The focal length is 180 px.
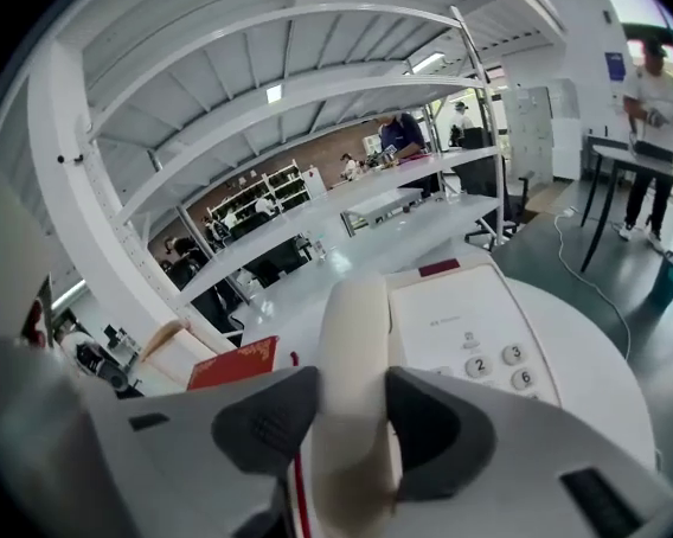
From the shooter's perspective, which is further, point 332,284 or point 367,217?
point 367,217

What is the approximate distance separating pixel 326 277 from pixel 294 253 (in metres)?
0.539

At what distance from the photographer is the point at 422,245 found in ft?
2.928

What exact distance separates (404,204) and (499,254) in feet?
2.770

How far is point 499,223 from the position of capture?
100.5 centimetres

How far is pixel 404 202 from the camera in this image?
1385 mm

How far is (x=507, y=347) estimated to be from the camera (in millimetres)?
84

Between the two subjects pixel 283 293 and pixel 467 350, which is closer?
pixel 467 350

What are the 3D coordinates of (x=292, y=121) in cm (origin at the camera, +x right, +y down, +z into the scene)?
(-21.9, -69.7, 71.0)

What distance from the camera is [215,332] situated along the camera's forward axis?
0.822 m

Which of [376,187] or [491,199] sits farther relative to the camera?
[491,199]

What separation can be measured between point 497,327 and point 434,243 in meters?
0.923

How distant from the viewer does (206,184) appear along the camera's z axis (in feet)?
3.040

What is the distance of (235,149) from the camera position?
698 mm

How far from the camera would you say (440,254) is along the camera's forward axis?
4.906 feet

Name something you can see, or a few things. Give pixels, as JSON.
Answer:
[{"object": "cream handset", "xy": [356, 367]}]

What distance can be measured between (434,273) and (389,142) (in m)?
1.808

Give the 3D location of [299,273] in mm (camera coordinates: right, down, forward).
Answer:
(-273, 29, 1295)
